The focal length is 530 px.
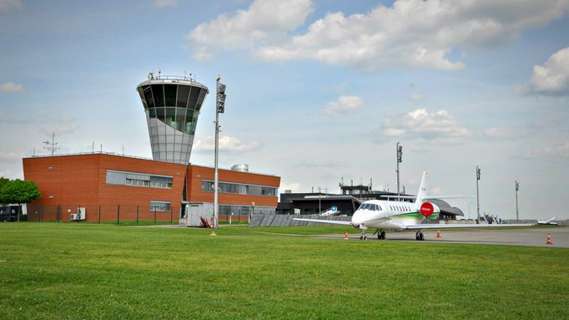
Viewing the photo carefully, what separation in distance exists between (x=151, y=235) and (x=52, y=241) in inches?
348

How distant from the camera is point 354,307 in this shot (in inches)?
366

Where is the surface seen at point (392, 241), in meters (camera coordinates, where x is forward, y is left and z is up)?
(33.38, -6.86, -5.14)

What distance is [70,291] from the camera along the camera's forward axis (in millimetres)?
10070

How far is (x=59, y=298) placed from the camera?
368 inches

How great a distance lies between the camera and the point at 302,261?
659 inches

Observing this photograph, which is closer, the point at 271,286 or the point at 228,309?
the point at 228,309

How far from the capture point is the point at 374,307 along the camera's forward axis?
30.5 feet

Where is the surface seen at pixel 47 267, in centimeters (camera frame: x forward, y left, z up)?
(1314, 591, -269)

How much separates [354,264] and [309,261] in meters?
1.40

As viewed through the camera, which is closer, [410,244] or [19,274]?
[19,274]

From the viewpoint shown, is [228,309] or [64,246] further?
[64,246]

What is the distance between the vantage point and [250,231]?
1821 inches

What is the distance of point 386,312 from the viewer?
350 inches

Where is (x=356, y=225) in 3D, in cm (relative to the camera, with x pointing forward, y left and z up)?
(3381, -464, -419)

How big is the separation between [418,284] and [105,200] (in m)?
60.9

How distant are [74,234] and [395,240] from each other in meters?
20.1

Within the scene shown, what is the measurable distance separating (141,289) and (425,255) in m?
13.1

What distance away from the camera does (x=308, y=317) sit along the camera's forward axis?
27.6 ft

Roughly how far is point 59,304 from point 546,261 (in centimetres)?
1655

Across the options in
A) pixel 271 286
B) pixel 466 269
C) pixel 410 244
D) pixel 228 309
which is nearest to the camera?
pixel 228 309

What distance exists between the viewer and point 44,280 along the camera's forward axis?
11.2 metres

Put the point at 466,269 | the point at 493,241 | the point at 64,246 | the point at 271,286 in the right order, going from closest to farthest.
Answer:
the point at 271,286 < the point at 466,269 < the point at 64,246 < the point at 493,241
